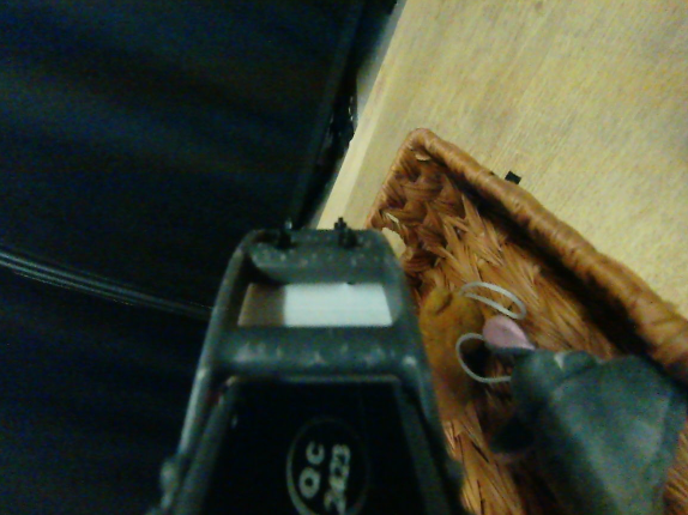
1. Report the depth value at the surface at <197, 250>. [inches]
About 19.2 in.
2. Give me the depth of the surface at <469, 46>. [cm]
About 29.1 cm.
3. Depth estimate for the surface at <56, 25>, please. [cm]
About 32.7 cm.
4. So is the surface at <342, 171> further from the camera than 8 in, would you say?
Yes.
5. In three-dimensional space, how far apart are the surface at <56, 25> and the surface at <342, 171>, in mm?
About 396 mm.
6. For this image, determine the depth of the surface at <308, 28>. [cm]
About 41.2 cm.
